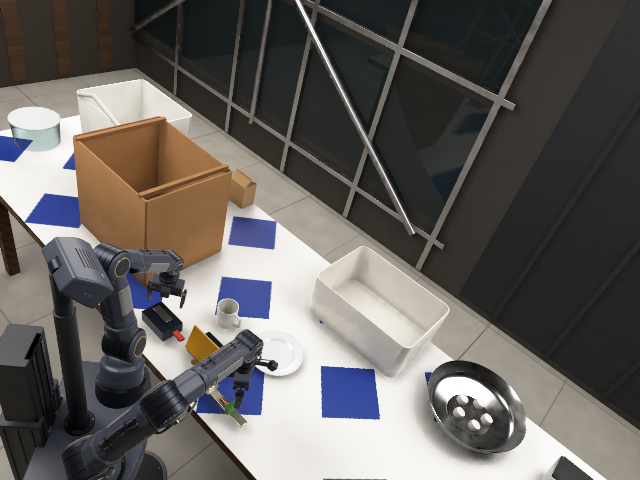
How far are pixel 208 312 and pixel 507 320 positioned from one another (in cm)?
230.6

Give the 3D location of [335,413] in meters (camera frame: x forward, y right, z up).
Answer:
(1.887, 0.058, -0.650)

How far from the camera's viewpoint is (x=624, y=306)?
2983 millimetres

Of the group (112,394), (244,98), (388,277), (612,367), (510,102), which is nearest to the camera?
(112,394)

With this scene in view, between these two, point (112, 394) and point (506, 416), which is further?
point (506, 416)

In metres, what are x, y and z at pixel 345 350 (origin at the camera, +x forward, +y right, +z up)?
(2.125, 0.108, -0.466)

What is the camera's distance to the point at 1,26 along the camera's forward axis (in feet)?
14.013

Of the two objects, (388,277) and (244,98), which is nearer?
(388,277)

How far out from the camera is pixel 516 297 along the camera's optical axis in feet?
11.263

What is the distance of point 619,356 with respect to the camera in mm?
3113

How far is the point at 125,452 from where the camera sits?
4.110 ft

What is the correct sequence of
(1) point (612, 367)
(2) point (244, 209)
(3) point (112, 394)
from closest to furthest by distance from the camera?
(3) point (112, 394), (2) point (244, 209), (1) point (612, 367)

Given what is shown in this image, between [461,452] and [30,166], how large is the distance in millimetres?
2419

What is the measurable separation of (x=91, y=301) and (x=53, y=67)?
14.826 feet

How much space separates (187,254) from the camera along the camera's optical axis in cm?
221.9

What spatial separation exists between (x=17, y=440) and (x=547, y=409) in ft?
9.534

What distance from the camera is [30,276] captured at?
3039mm

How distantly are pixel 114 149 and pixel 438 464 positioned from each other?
6.110ft

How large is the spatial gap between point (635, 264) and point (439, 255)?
1258 millimetres

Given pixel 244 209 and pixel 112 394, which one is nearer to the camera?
pixel 112 394

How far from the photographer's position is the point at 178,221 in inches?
80.54

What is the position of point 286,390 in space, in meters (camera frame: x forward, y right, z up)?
(1.914, -0.127, -0.572)

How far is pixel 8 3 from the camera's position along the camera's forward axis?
4204 mm
